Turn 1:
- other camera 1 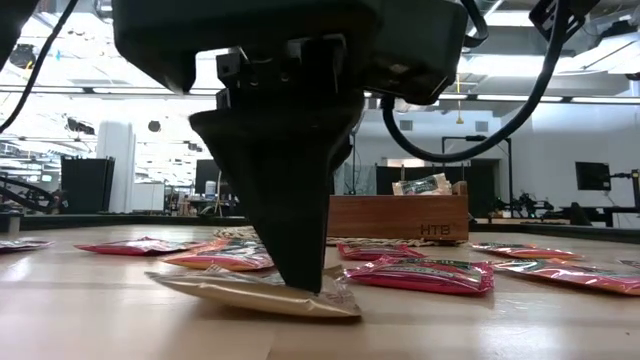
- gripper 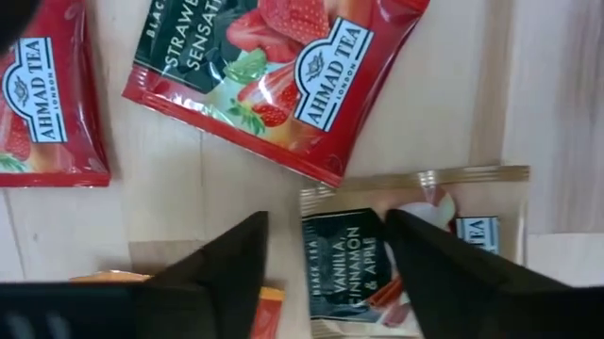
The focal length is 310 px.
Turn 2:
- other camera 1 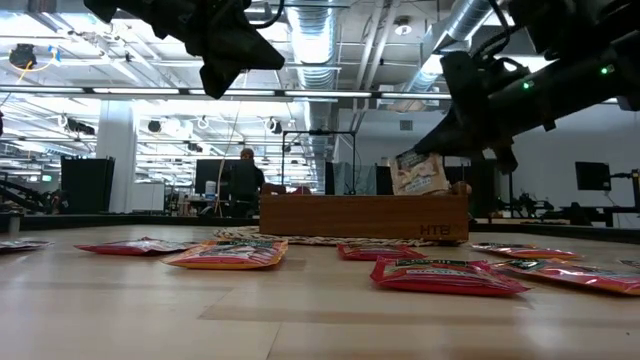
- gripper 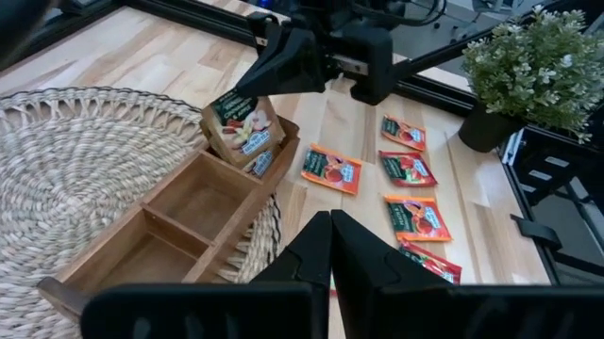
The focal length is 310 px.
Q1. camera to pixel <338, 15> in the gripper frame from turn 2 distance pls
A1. I'd say 28.1 centimetres.

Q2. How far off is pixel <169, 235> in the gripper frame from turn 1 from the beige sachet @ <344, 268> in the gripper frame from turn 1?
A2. Roughly 5.6 centimetres in a straight line.

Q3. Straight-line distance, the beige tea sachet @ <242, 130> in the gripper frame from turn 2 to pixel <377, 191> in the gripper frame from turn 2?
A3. Straight line: 20.1 centimetres.

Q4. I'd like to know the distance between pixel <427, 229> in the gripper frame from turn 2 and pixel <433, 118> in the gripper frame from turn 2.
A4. Approximately 27.1 centimetres.

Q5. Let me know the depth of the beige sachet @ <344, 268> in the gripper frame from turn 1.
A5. About 9.6 centimetres.

